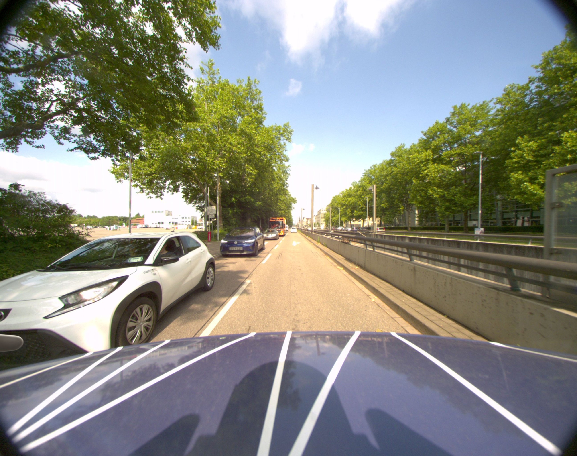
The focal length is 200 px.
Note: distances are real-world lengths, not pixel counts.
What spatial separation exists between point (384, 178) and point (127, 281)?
50112 millimetres

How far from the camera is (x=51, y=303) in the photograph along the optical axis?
7.03 feet

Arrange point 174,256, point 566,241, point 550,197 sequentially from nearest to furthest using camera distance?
point 174,256 → point 566,241 → point 550,197

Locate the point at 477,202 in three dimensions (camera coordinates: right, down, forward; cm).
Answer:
(2127, -308, 2290)

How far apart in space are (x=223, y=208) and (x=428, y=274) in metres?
24.6

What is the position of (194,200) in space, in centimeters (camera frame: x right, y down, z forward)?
(-1452, -448, 3101)

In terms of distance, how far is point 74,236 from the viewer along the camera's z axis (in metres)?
7.96

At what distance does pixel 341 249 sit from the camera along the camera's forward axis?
9352mm

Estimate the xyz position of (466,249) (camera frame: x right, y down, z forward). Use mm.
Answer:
(10272, 1093, 11773)

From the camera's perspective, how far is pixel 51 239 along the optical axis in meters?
7.00

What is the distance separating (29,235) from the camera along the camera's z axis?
627 cm

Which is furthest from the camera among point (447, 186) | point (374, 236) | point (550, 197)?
point (447, 186)

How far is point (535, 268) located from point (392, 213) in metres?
36.8

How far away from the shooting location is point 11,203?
6223mm

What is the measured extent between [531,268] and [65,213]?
18406mm

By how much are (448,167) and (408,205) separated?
23856 mm

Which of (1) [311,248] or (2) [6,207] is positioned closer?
(2) [6,207]

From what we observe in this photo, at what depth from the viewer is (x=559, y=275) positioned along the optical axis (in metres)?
7.63

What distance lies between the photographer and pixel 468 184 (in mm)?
25919

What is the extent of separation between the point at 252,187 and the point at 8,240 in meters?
21.9

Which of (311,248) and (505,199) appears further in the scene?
(505,199)

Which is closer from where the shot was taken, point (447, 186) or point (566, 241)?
point (566, 241)

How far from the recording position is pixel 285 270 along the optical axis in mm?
7805
